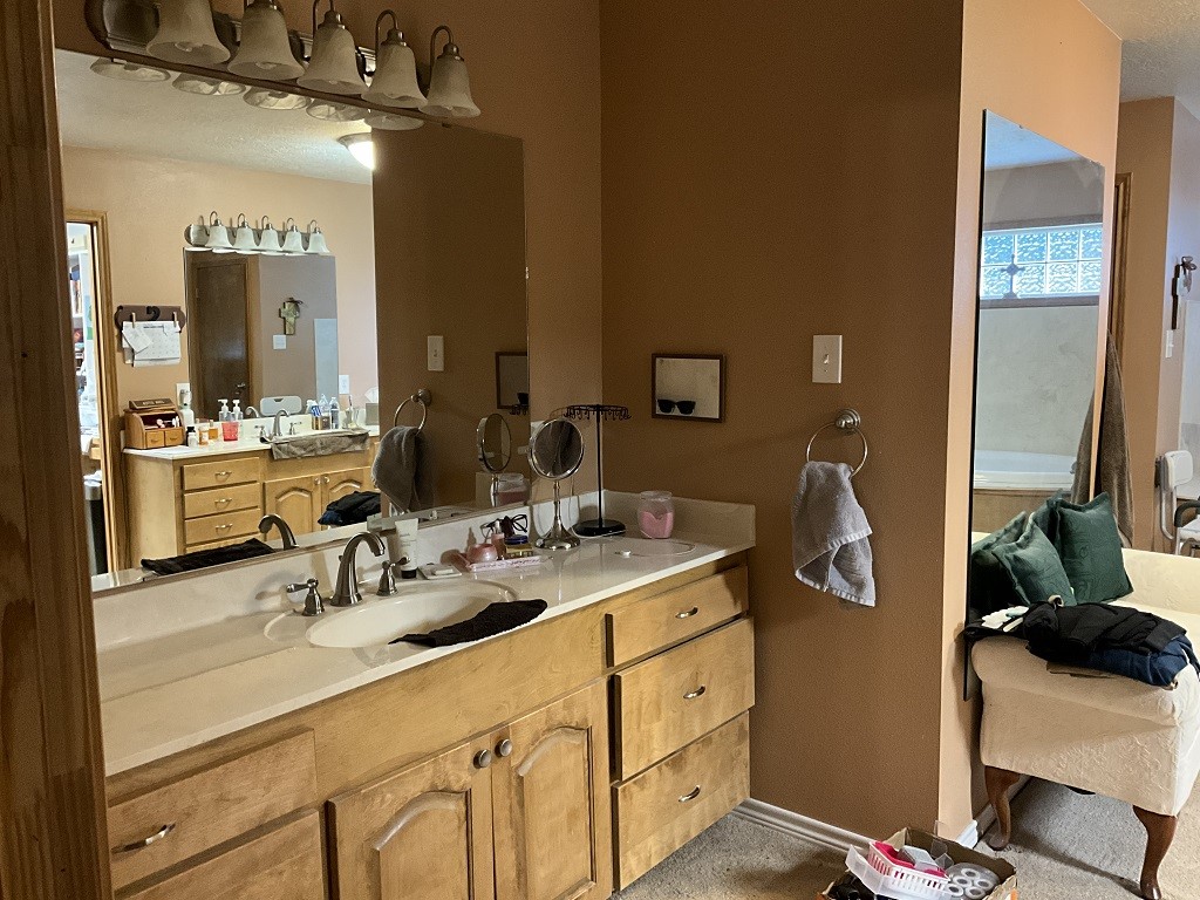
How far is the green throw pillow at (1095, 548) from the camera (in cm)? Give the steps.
Edges: (1076, 504), (1106, 602)
Real size ≈ 34.2 cm
Size in pixels = √((1106 - 1076)² + (602 - 504)²) = 102 px
Focal length ≈ 1000 px
Distance = focal length × real size / size in pixels = 1000 × 34.2 / 102 = 335.3 cm
